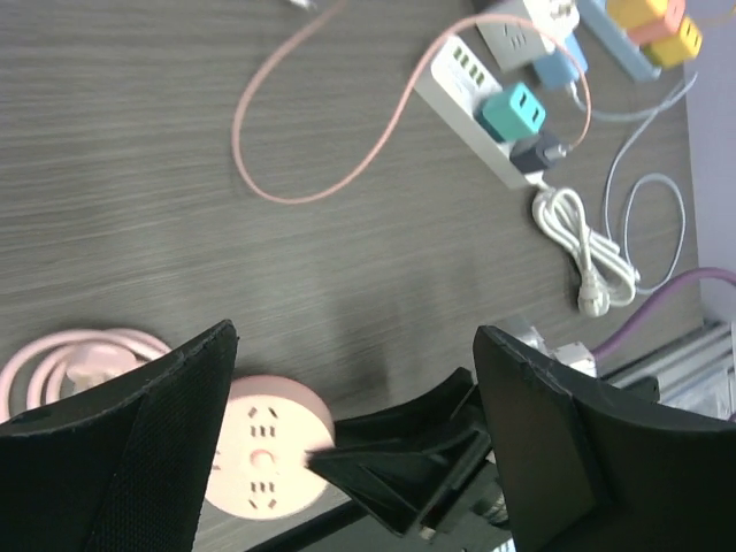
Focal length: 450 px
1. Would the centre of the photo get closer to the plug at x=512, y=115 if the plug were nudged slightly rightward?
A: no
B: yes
A: no
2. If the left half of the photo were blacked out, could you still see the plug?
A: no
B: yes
B: yes
